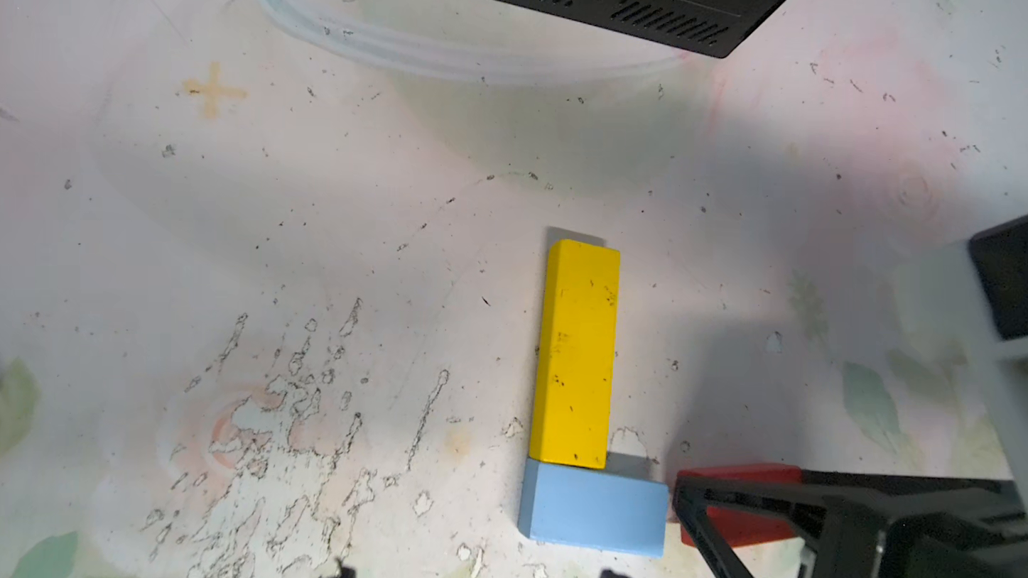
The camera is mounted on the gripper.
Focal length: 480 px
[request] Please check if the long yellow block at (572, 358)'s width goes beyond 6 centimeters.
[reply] Nope.
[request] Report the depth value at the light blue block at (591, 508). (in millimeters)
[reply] Approximately 194 millimeters.
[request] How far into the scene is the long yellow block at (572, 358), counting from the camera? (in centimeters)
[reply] Approximately 20 centimeters.
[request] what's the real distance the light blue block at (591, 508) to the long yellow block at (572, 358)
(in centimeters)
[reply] Approximately 6 centimeters.
